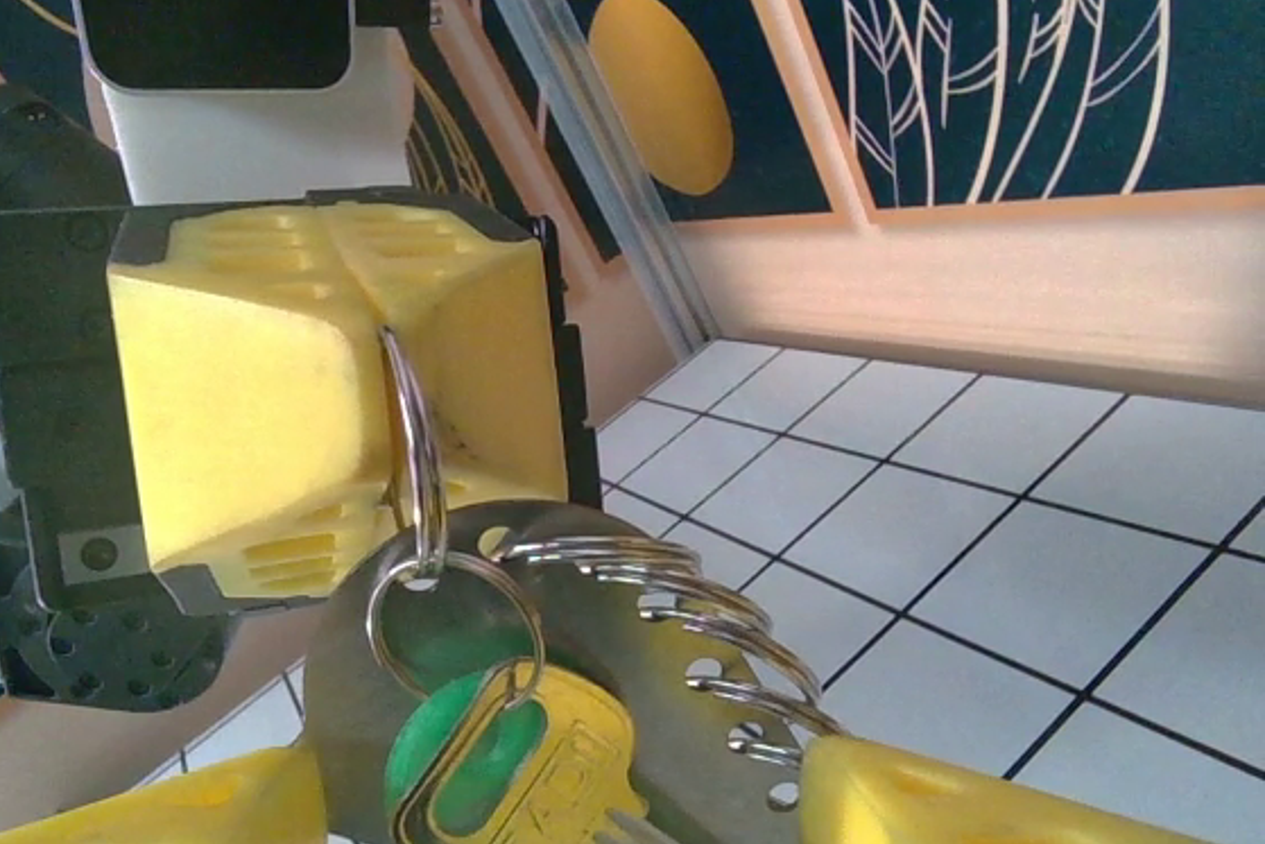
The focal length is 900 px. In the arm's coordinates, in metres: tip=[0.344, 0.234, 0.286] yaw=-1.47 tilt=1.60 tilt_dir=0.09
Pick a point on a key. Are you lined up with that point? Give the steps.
Key: pixel (519, 790)
Spot straight below the gripper: (560, 789)
Error right in the image ≈ -0.004 m
Error up in the image ≈ 0.000 m
Image right, in the arm's axes = (cos(yaw), sin(yaw)) = (cos(-1.47), sin(-1.47)) = (0.101, -0.995)
Image up, in the arm's axes = (-sin(yaw), cos(yaw)) = (0.995, 0.101)
Move = error right × image right + error up × image up = -0.004 × (0.101, -0.995) + 0.000 × (0.995, 0.101) = (0.000, 0.004) m
Goal = tip + move = (0.344, 0.234) + (0.000, 0.004) = (0.344, 0.238) m
Distance to move = √(0.000² + 0.004²) = 0.004 m
Lined up (within 0.02 m)? 0.004 < 0.02, so yes
